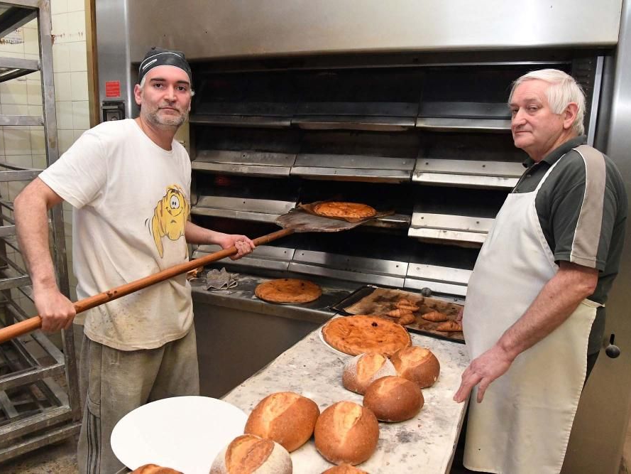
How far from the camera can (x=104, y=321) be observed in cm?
178

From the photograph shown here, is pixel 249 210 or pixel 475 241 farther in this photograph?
pixel 249 210

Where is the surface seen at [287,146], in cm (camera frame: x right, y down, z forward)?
(-18, -56, 286)

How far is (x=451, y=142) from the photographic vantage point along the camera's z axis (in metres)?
2.51

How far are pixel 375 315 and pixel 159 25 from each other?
1961 mm

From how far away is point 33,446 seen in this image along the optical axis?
8.47 feet

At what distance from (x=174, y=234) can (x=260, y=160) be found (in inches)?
41.5

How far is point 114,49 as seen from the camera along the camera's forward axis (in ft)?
8.78

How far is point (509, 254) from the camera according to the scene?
1647 millimetres

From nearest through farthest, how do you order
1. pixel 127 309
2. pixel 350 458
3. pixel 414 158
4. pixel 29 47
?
pixel 350 458 → pixel 127 309 → pixel 414 158 → pixel 29 47

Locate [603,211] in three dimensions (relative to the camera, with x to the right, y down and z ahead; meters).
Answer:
(0.88, -0.08, 1.45)

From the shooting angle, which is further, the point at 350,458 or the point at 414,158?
the point at 414,158

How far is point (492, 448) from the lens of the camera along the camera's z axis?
1776 millimetres

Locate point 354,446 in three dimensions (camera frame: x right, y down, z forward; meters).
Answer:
(0.09, 0.51, 1.13)

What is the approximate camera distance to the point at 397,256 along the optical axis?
2.69 metres

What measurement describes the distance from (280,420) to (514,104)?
4.32ft

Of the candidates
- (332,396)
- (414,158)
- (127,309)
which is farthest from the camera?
(414,158)

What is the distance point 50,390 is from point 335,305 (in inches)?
77.2

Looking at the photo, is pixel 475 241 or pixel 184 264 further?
pixel 475 241

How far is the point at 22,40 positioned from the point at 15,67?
128 cm

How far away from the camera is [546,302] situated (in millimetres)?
1505

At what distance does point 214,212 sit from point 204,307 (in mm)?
582

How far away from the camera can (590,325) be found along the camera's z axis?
5.27 ft
